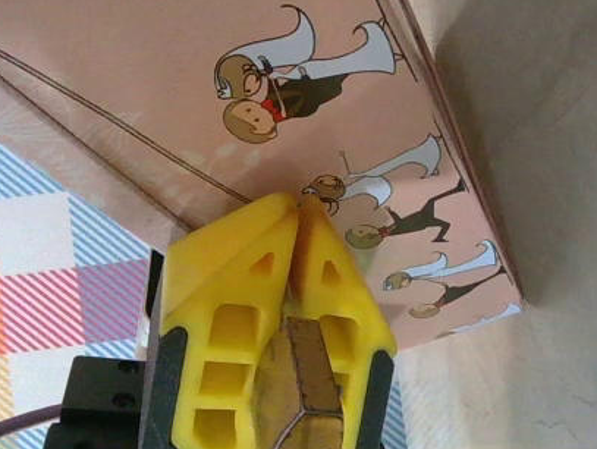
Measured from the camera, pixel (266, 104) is 12.6 cm away.
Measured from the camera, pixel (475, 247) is 17.7 cm away.
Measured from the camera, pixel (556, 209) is 20.3 cm away.
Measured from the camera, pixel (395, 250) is 17.2 cm away.
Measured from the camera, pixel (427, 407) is 45.1 cm away.
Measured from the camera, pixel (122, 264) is 65.5 cm away.
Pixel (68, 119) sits 12.3 cm from the camera.
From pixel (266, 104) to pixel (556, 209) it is 12.7 cm.
